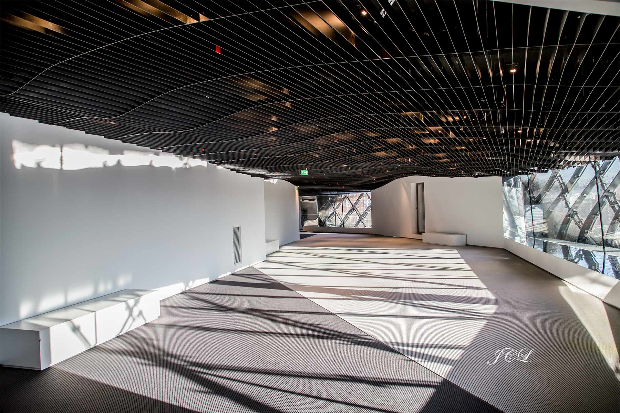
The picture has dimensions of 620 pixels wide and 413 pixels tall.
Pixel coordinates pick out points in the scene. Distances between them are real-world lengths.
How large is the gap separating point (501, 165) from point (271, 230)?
12.5 meters

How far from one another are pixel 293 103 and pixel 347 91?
107 cm

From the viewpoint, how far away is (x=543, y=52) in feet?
14.3

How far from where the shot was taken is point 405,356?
5637 mm

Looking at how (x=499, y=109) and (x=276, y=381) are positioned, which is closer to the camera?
(x=276, y=381)

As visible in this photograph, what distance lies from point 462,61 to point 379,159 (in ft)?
28.5

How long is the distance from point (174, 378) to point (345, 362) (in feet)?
7.97

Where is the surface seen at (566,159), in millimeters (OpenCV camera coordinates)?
(8178, -1487, 11570)

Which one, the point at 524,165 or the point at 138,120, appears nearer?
the point at 138,120

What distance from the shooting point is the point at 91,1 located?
9.74ft

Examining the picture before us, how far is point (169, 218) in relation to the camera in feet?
31.9

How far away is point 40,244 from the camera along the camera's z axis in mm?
6188

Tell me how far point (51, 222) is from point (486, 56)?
23.8ft

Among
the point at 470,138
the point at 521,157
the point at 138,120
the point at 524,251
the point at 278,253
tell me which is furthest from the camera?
the point at 278,253

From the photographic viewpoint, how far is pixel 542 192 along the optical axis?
1490 cm

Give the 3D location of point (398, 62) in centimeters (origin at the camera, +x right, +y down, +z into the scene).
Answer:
(112, -182, 459)

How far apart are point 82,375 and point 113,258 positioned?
3.08m

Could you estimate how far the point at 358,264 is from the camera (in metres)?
15.2

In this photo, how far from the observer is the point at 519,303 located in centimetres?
839

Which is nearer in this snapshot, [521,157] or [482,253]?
[521,157]

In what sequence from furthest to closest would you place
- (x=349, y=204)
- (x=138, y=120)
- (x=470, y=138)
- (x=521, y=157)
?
(x=349, y=204)
(x=521, y=157)
(x=470, y=138)
(x=138, y=120)

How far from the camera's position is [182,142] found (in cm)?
872

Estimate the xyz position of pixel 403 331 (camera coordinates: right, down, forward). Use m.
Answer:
(1.74, 2.35, 6.80)
